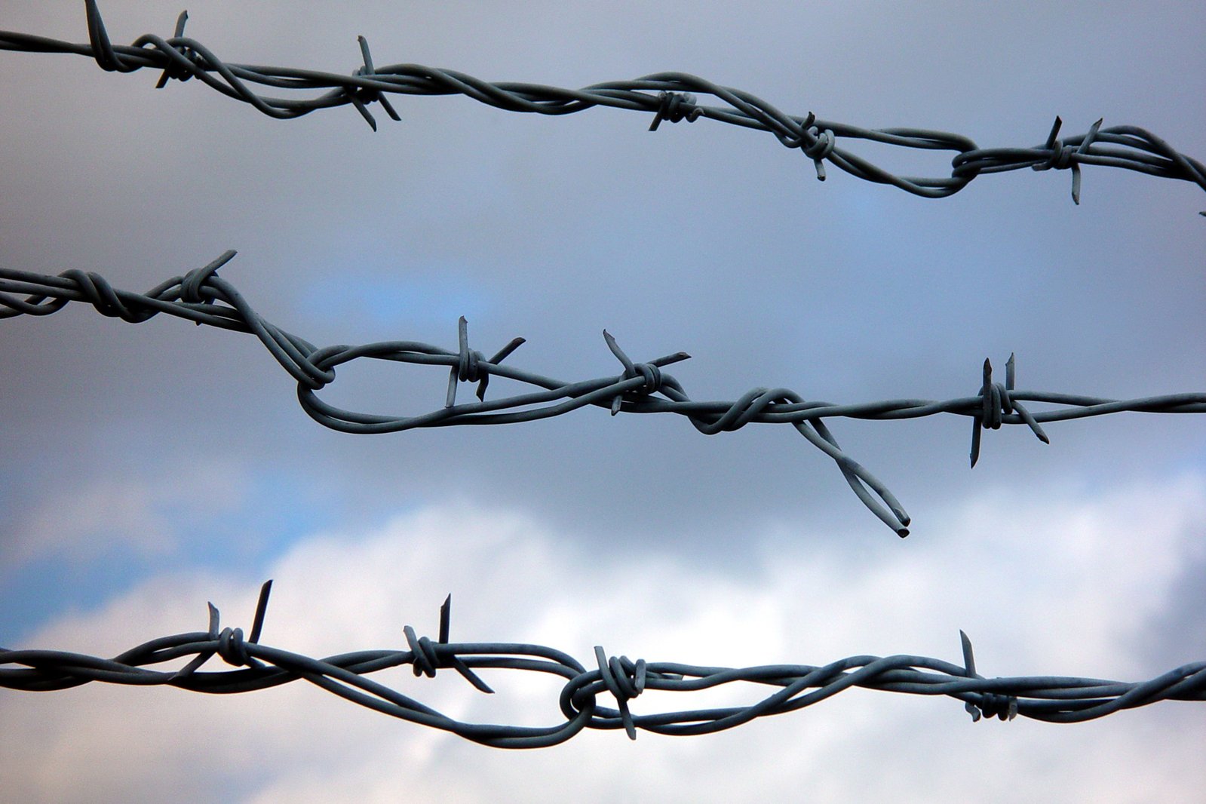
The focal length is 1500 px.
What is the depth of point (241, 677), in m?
0.407
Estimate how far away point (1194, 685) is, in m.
0.406
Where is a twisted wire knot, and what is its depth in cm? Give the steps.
Location: (998, 407)
Edges: (974, 465), (1011, 354)
Apparent size = sqrt((1011 - 974)**2 + (465 - 354)**2) = 117 px
Physical size ~ 3.3 cm
Depth = focal length * physical size / apparent size = 1500 * 3.3 / 117 = 42.3 cm
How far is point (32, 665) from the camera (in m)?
0.403
